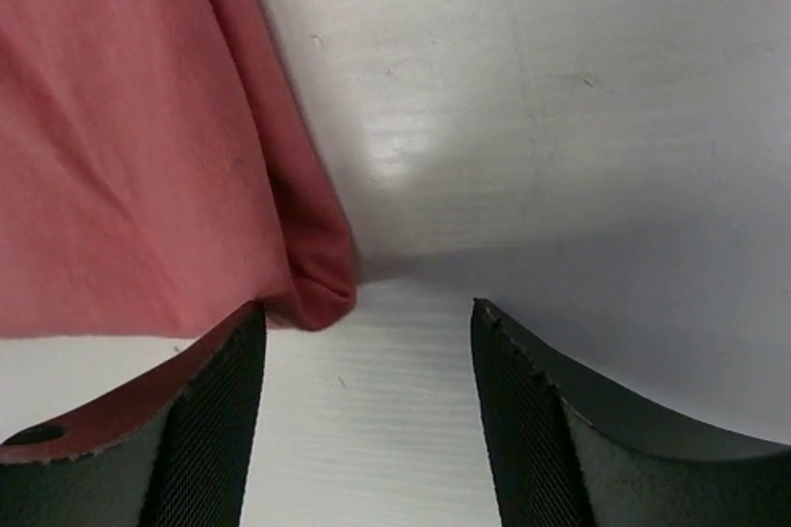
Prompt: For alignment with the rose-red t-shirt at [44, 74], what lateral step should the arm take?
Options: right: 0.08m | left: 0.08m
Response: left: 0.08m

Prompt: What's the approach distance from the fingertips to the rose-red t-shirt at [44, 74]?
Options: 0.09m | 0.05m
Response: 0.05m

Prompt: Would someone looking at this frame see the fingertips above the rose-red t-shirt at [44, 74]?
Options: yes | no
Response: no

